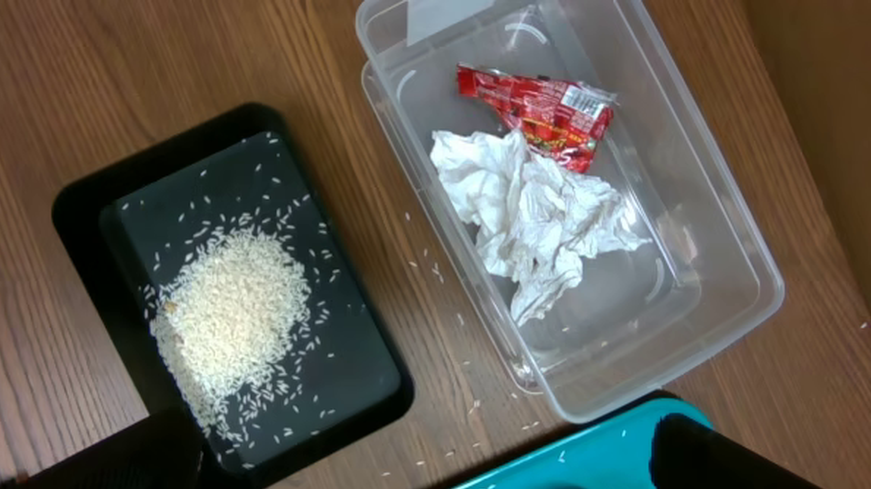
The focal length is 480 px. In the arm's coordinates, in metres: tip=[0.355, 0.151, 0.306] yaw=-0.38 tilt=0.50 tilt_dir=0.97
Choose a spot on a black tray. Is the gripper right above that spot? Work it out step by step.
Black tray: at (353, 372)
Where the gripper would land: (383, 317)
Error right in the image ≈ -0.025 m
Error up in the image ≈ -0.046 m
Image right, in the arm's axes = (cos(yaw), sin(yaw)) = (cos(-0.38), sin(-0.38)) = (0.929, -0.371)
Image up, in the arm's axes = (-sin(yaw), cos(yaw)) = (0.371, 0.929)
Move = error right × image right + error up × image up = -0.025 × (0.929, -0.371) + (-0.046) × (0.371, 0.929) = (-0.040, -0.033) m
Target = tip + move = (0.355, 0.151) + (-0.040, -0.033) = (0.315, 0.118) m
Length of the move = √((-0.040)² + (-0.033)²) = 0.052 m
Lined up (within 0.02 m)? 0.052 ≥ 0.02, so no
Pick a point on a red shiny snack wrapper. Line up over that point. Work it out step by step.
Red shiny snack wrapper: at (561, 112)
Where the gripper would land: (383, 317)
Error right in the image ≈ 0.142 m
Error up in the image ≈ 0.170 m
Image right, in the arm's axes = (cos(yaw), sin(yaw)) = (cos(-0.38), sin(-0.38)) = (0.929, -0.371)
Image up, in the arm's axes = (-sin(yaw), cos(yaw)) = (0.371, 0.929)
Move = error right × image right + error up × image up = 0.142 × (0.929, -0.371) + 0.170 × (0.371, 0.929) = (0.195, 0.105) m
Target = tip + move = (0.355, 0.151) + (0.195, 0.105) = (0.550, 0.256) m
Length of the move = √(0.195² + 0.105²) = 0.221 m
Lined up to begin with (within 0.02 m)? 0.221 ≥ 0.02, so no
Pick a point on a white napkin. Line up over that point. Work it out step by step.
White napkin: at (545, 211)
Where the gripper would land: (383, 317)
Error right in the image ≈ 0.128 m
Error up in the image ≈ 0.088 m
Image right, in the arm's axes = (cos(yaw), sin(yaw)) = (cos(-0.38), sin(-0.38)) = (0.929, -0.371)
Image up, in the arm's axes = (-sin(yaw), cos(yaw)) = (0.371, 0.929)
Move = error right × image right + error up × image up = 0.128 × (0.929, -0.371) + 0.088 × (0.371, 0.929) = (0.152, 0.034) m
Target = tip + move = (0.355, 0.151) + (0.152, 0.034) = (0.507, 0.185) m
Length of the move = √(0.152² + 0.034²) = 0.156 m
Lined up to begin with (within 0.02 m)? 0.156 ≥ 0.02, so no
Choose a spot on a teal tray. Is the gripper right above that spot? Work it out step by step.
Teal tray: at (587, 473)
Where the gripper would land: (383, 317)
Error right in the image ≈ 0.180 m
Error up in the image ≈ -0.137 m
Image right, in the arm's axes = (cos(yaw), sin(yaw)) = (cos(-0.38), sin(-0.38)) = (0.929, -0.371)
Image up, in the arm's axes = (-sin(yaw), cos(yaw)) = (0.371, 0.929)
Move = error right × image right + error up × image up = 0.180 × (0.929, -0.371) + (-0.137) × (0.371, 0.929) = (0.116, -0.194) m
Target = tip + move = (0.355, 0.151) + (0.116, -0.194) = (0.471, -0.043) m
Length of the move = √(0.116² + (-0.194)²) = 0.226 m
Lined up (within 0.02 m)? 0.226 ≥ 0.02, so no
